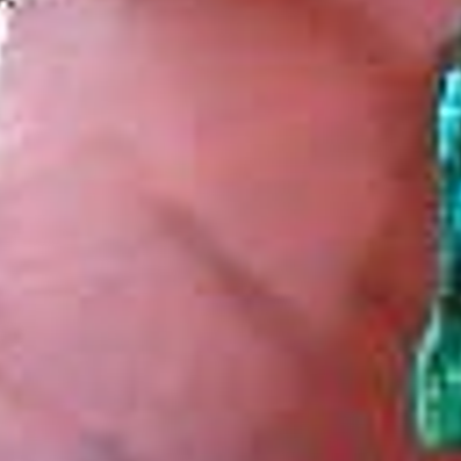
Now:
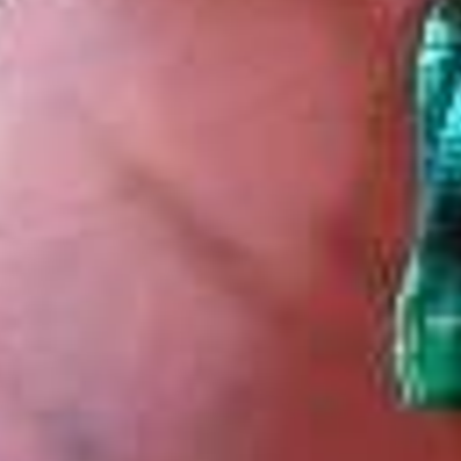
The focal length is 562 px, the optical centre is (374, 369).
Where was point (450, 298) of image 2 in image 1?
out of view
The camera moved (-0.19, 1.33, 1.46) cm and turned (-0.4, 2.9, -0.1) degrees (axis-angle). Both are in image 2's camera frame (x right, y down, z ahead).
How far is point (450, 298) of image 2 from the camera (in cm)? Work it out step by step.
Same point in image 1: out of view, so can't triangulate
Depth by eye ≈ 15.0 cm
